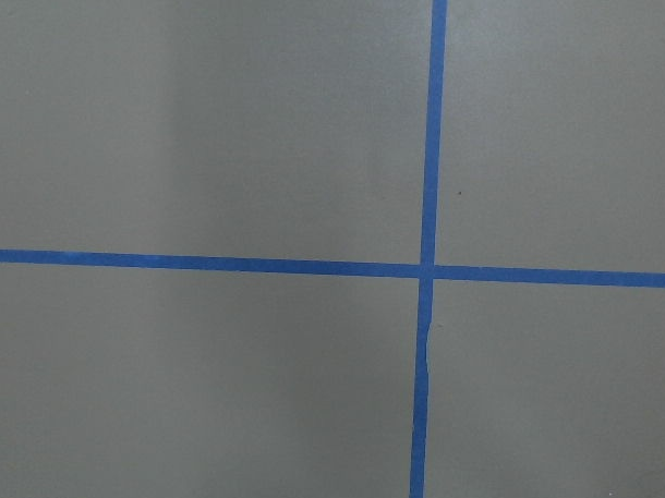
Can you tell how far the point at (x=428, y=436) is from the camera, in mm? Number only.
364
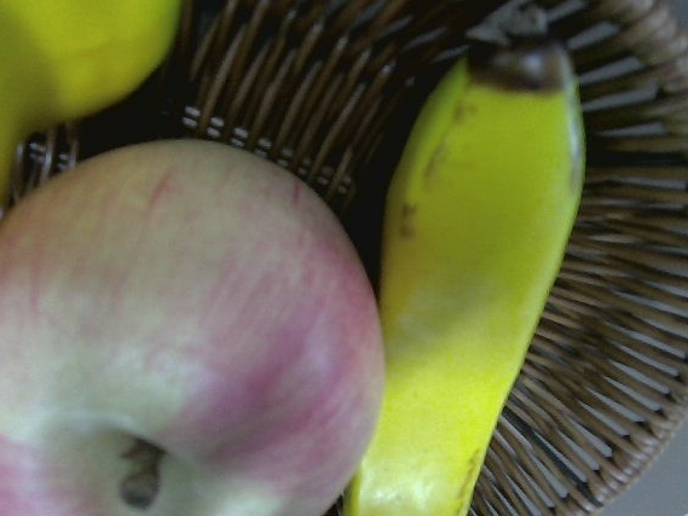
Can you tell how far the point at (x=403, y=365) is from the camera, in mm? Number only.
120
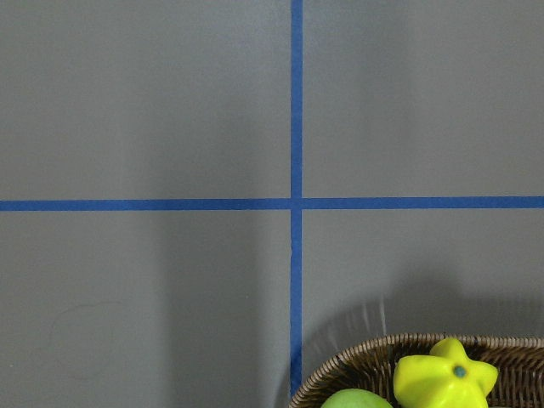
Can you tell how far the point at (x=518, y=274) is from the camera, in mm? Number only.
329
